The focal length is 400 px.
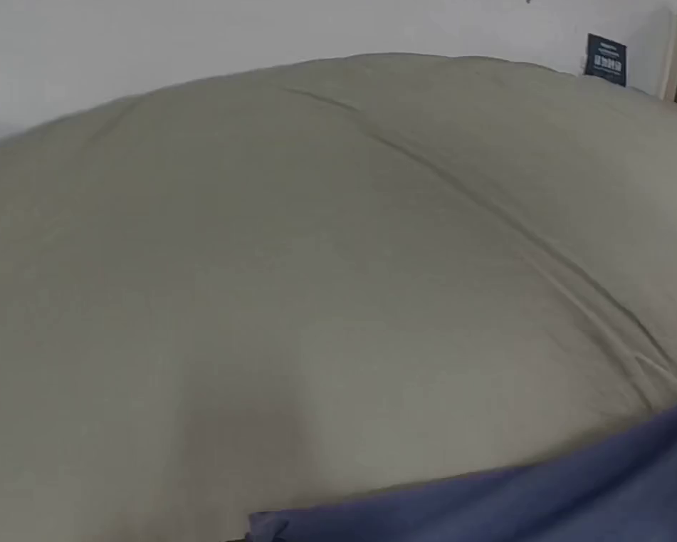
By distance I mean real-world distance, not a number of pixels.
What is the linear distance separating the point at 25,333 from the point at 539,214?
328mm

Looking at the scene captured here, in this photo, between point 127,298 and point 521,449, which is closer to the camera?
point 521,449

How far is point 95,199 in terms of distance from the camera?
0.960 feet

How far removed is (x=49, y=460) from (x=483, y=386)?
0.18 m

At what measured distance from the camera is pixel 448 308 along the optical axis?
188mm

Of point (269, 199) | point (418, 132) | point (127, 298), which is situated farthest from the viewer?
point (418, 132)

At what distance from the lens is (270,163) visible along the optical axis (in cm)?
31.4

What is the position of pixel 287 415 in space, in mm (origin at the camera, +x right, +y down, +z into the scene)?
(-19, 54, 143)

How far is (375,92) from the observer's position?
1.608 feet

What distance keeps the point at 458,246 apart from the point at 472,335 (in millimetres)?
67

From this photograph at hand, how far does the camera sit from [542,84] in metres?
0.65

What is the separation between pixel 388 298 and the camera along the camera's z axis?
0.632 ft

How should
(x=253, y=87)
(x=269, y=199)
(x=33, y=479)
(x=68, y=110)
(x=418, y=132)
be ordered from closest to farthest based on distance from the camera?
(x=33, y=479)
(x=269, y=199)
(x=418, y=132)
(x=253, y=87)
(x=68, y=110)

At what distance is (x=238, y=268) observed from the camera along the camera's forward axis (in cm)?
21.0

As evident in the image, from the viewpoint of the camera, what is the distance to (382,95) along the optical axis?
0.48 meters

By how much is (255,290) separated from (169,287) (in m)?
0.05

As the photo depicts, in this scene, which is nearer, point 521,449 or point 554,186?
point 521,449

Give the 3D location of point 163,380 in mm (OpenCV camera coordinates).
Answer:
(-74, 44, 154)

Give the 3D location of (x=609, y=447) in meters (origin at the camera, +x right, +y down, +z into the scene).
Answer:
(0.111, 0.060, 0.129)

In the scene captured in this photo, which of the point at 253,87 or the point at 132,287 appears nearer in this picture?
the point at 132,287

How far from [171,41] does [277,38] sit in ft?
0.69

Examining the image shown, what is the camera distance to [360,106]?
17.09 inches

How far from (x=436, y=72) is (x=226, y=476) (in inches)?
26.60
